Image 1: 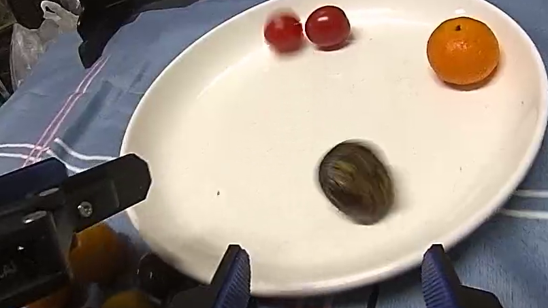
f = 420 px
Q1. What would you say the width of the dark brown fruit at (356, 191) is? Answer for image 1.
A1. approximately 3.0 centimeters

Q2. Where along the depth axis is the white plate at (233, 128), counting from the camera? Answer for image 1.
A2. approximately 27.2 centimeters

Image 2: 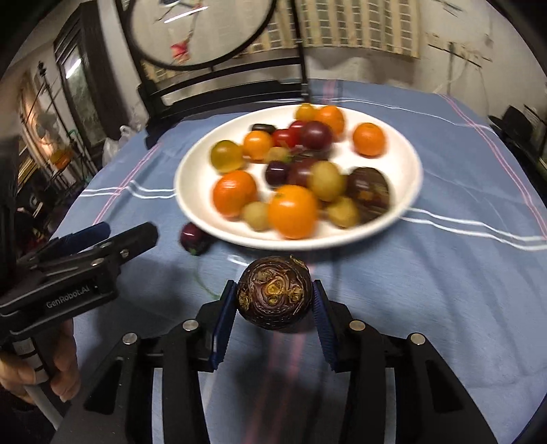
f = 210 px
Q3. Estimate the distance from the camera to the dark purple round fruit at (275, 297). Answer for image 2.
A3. approximately 10.5 centimeters

